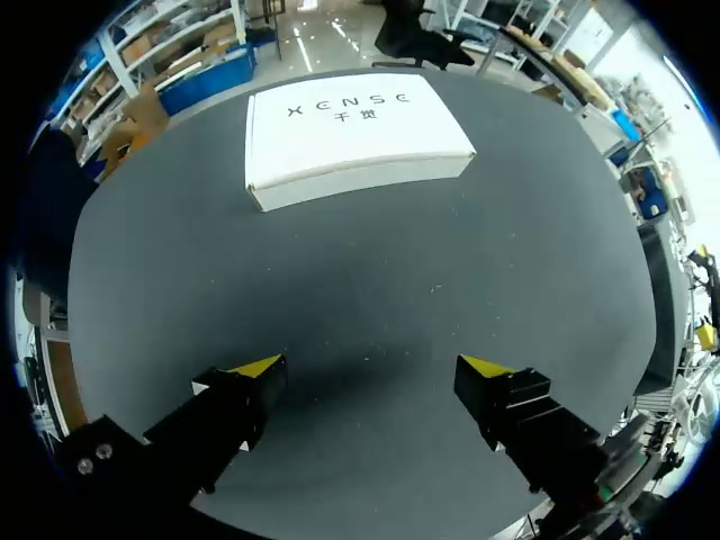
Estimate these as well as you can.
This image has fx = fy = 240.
Q1. Say which is nearer to the lens: point (330, 168) or point (492, 207).
A1. Point (330, 168).

Q2. Distance between point (448, 165) and point (330, 168) please
(in inches)
A2. 4.5 inches.

Q3. How far back from the lens is point (448, 165)? (in inches)
A3. 8.1 inches.

Q4. How far is point (294, 201) away from point (370, 303)? (in inches)
A4. 4.5 inches.

Q5. distance from camera to point (322, 259)? (in inches)
A5. 7.7 inches.

